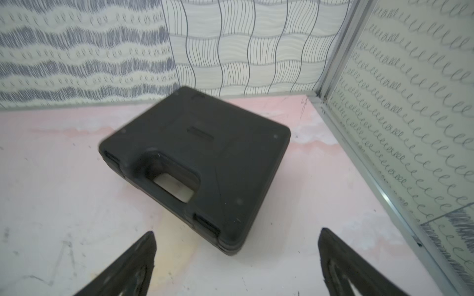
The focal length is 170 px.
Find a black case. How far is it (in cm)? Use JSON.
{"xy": [196, 138], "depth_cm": 24.1}
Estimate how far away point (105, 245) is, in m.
0.209
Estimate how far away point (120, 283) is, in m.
0.068
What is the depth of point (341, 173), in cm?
28.8
